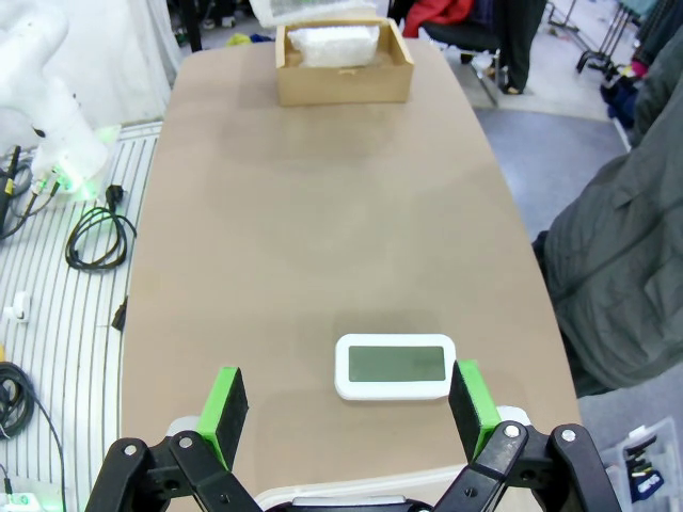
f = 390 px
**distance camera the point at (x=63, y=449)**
49.1 centimetres

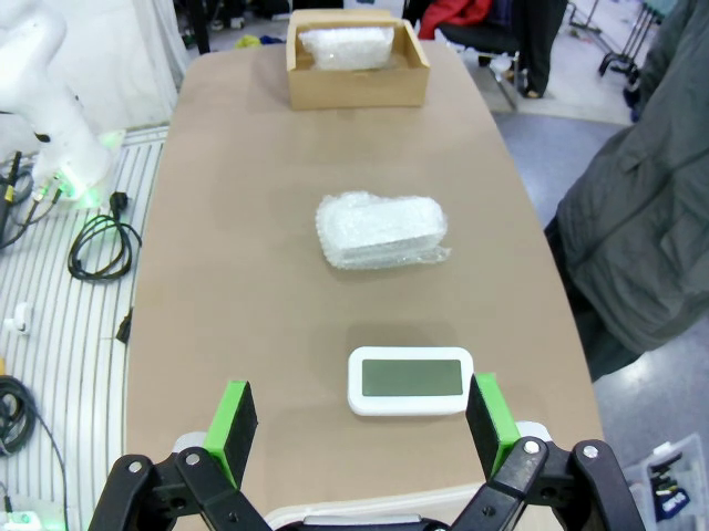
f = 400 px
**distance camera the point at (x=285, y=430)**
42.8 centimetres

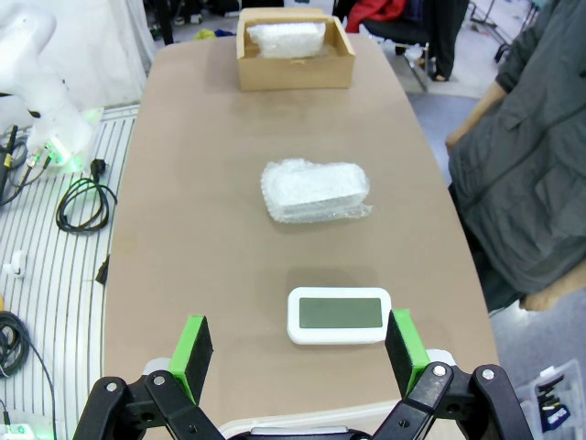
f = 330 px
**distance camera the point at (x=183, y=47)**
76.7 centimetres

